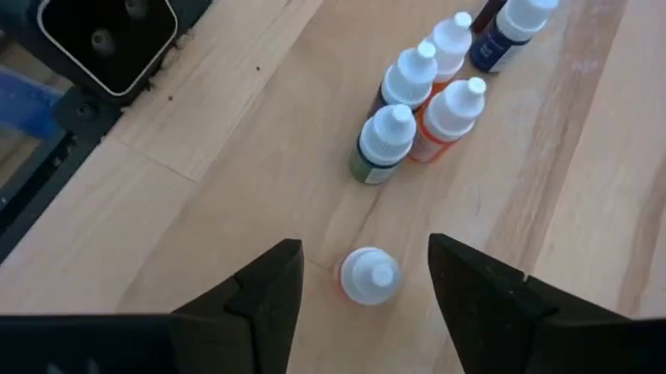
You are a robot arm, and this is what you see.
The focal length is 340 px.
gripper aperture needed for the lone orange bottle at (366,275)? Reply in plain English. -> The lone orange bottle at (366,275) is approximately 19 mm in width.
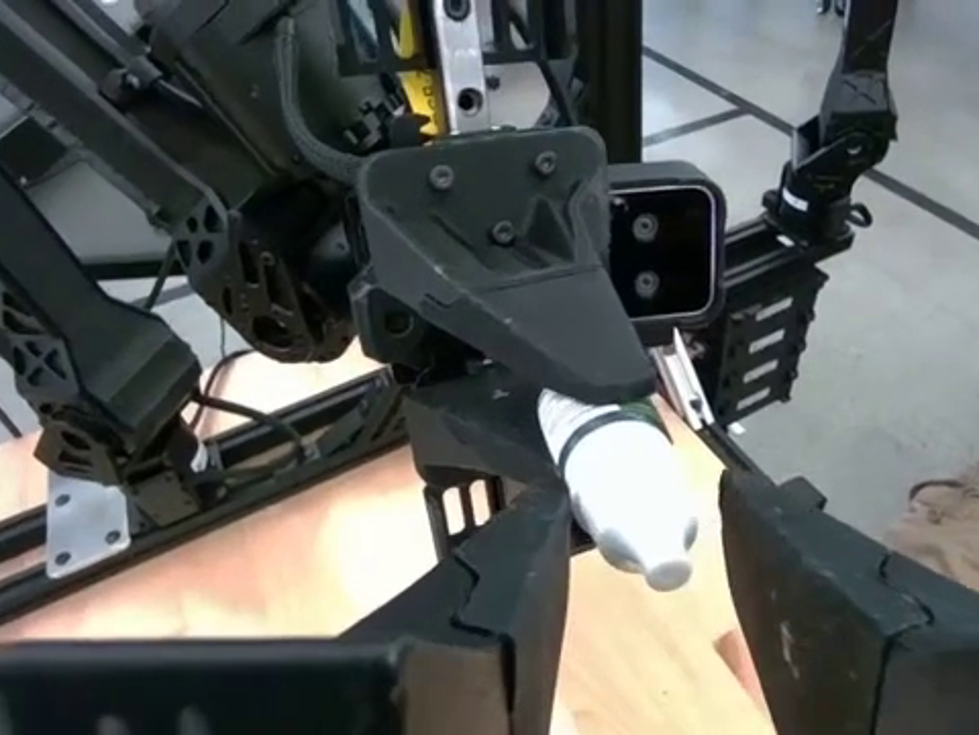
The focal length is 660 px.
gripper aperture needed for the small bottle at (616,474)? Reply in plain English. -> The small bottle at (616,474) is approximately 16 mm in width.
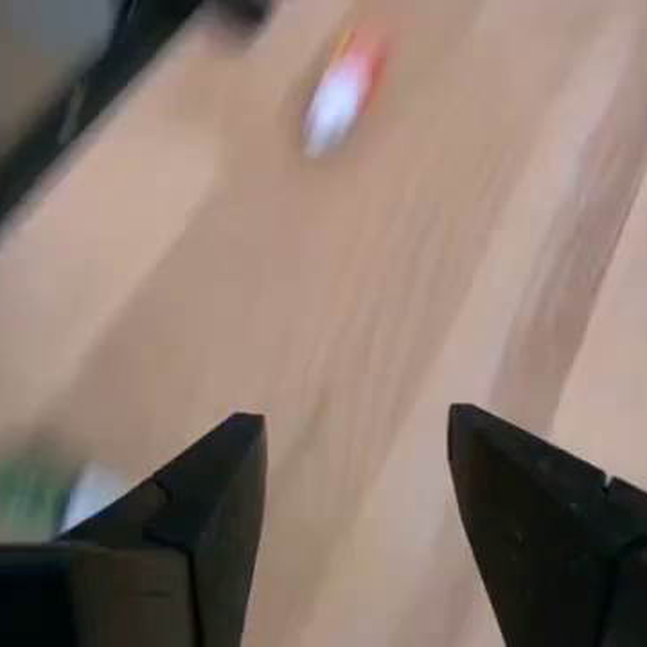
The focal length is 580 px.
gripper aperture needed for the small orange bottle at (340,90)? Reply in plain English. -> The small orange bottle at (340,90) is approximately 19 mm in width.
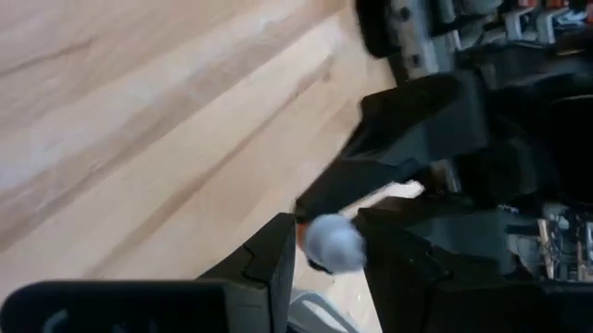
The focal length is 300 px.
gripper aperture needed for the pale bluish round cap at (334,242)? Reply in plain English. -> The pale bluish round cap at (334,242) is approximately 19 mm in width.
